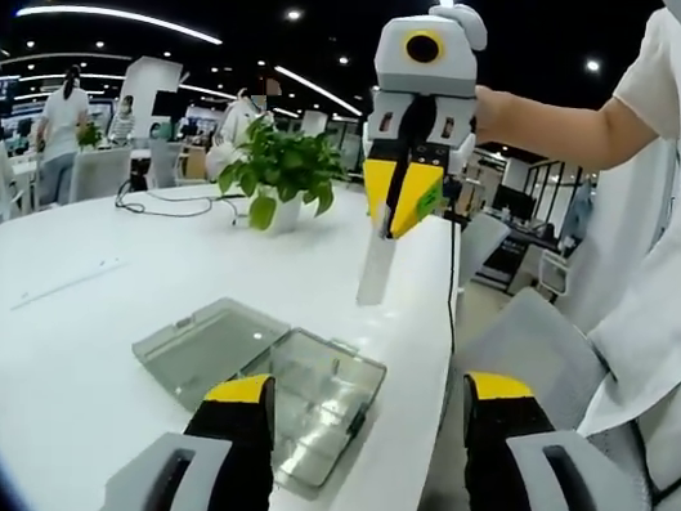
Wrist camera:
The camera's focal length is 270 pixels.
[request] Compared with the spot at (511,259), is the spot at (428,36) farther from the camera?
a: Yes
b: No
[reply] b
[request] Depth estimate for the spot at (335,126), please.
a: 4.997 meters
b: 10.141 meters
[reply] a
[request] The spot at (533,325) or the spot at (384,460), which one's closer?
a: the spot at (384,460)
b: the spot at (533,325)
[reply] a
[request] What's the camera's distance to the spot at (270,335)?
a: 0.307 meters
b: 0.579 meters
c: 1.093 meters
[reply] a
